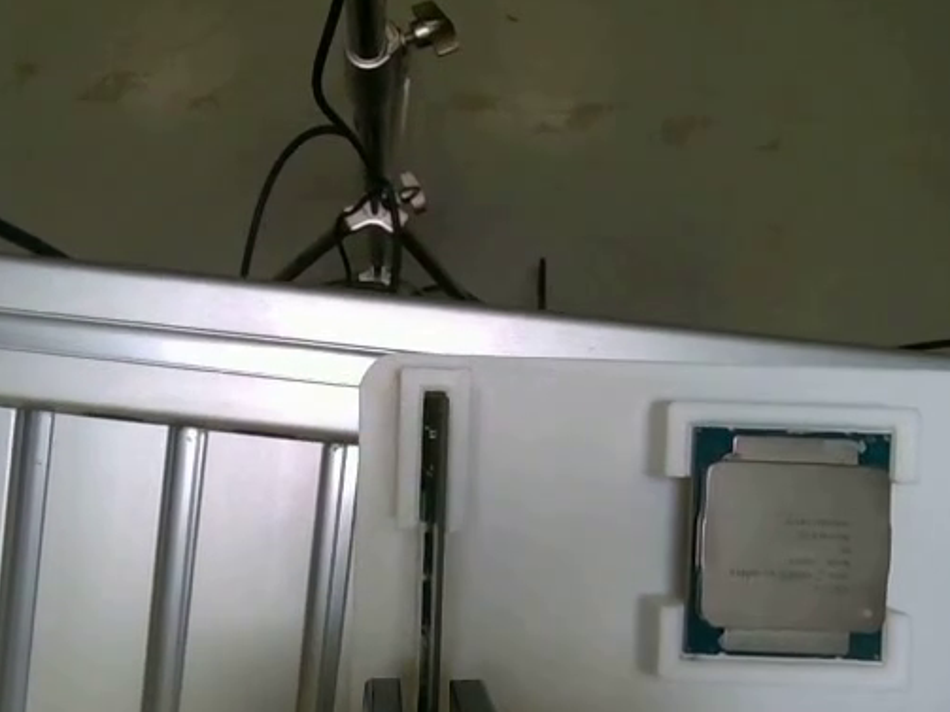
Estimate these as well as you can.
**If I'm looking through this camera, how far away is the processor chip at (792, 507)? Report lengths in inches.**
7 inches.

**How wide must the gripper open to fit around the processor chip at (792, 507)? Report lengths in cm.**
4 centimeters.

